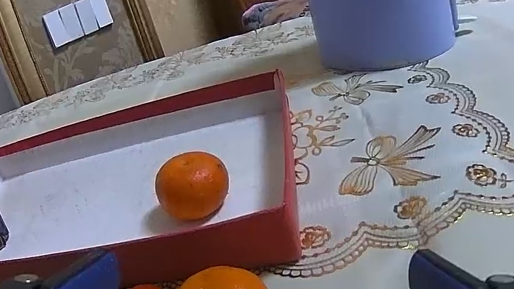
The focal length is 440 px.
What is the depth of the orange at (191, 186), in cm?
25.6
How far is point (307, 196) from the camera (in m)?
0.26
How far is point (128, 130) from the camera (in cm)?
38.1
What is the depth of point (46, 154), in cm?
39.4
